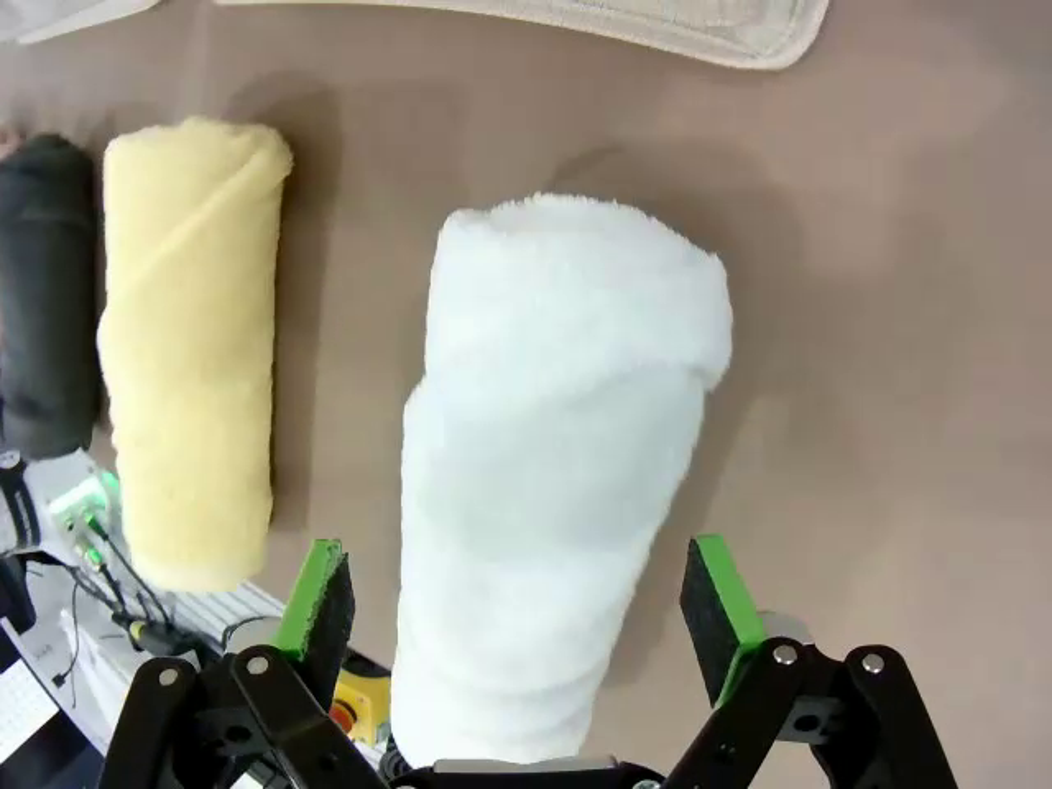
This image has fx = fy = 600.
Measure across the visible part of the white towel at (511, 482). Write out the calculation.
True size: about 7.1 cm
Endpoints: (402, 462), (668, 513)
Size in the image = sqrt((668 - 402)^2 + (513 - 462)^2) = 271 px
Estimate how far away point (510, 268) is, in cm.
12.5
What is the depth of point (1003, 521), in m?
0.163
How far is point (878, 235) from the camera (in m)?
0.158
